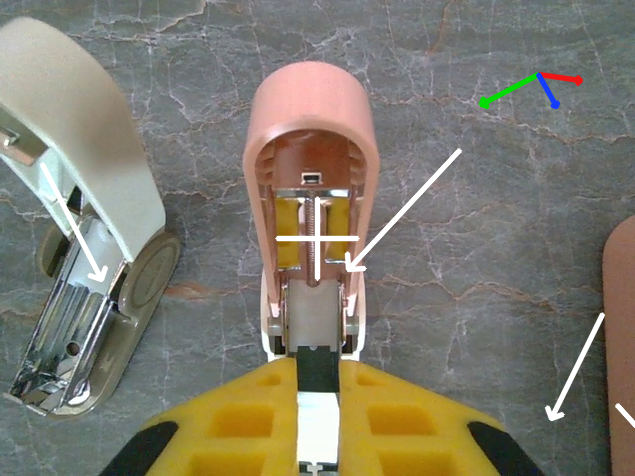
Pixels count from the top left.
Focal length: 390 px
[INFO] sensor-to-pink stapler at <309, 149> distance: 7 cm
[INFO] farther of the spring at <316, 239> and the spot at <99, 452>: the spot at <99, 452>
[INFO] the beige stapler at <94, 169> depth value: 7 cm
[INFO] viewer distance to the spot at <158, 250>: 11 cm
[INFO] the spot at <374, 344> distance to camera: 12 cm
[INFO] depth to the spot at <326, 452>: 10 cm
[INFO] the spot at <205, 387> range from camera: 12 cm
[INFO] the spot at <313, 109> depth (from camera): 6 cm
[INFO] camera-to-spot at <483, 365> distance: 12 cm
